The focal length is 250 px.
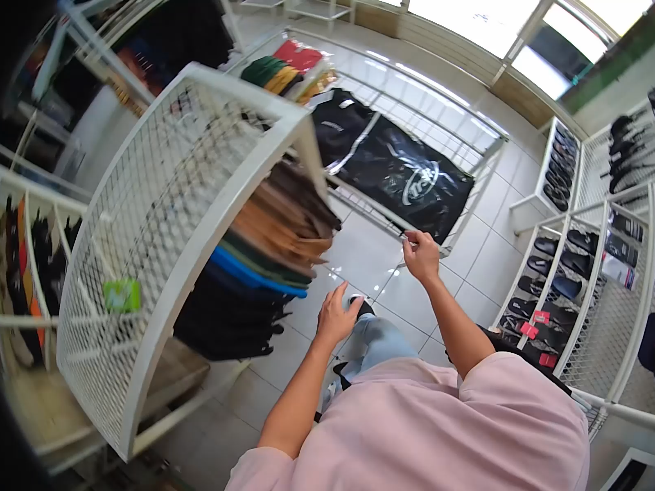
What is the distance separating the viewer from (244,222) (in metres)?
0.570

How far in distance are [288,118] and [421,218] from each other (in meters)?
0.534

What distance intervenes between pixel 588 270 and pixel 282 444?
4.225ft

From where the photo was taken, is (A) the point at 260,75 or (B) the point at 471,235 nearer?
(A) the point at 260,75

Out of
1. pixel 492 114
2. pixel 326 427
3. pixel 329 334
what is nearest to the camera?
pixel 326 427

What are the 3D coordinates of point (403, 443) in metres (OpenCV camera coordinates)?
(0.079, 0.231, 0.215)

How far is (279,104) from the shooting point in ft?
1.253

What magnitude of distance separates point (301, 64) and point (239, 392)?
1.790 meters

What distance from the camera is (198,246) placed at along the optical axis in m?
0.352

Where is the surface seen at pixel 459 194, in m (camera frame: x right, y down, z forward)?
(0.437, -0.172, 0.745)

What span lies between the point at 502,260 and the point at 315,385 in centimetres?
143.9

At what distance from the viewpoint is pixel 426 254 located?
0.546 metres

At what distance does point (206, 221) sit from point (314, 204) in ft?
1.169

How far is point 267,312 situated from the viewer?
792mm

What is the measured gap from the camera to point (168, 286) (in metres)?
0.349

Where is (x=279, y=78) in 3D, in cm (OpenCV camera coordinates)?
(-22.0, -68.0, 86.3)

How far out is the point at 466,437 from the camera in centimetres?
17.3

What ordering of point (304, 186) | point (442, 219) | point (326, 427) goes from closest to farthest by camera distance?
point (326, 427), point (304, 186), point (442, 219)

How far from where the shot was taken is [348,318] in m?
0.506

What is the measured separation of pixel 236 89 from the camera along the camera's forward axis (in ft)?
1.326

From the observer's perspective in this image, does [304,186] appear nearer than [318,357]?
No

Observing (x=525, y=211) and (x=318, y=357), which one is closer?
(x=318, y=357)

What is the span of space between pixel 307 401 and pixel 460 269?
1.293 metres
